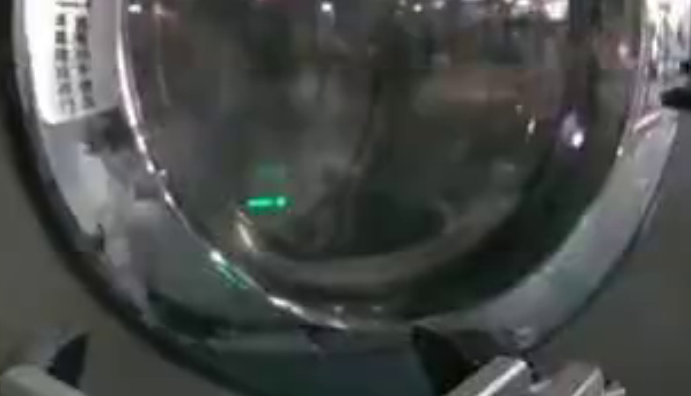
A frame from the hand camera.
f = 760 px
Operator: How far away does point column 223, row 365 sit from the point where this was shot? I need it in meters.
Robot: 0.545 m
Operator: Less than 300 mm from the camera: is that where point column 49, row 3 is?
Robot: no
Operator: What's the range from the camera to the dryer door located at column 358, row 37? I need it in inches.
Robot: 23.8 in
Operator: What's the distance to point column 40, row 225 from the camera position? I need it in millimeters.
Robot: 492 mm
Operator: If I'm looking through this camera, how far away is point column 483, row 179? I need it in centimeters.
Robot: 64.1 cm
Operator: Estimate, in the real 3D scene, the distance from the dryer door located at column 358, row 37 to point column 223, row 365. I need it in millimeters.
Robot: 274 mm
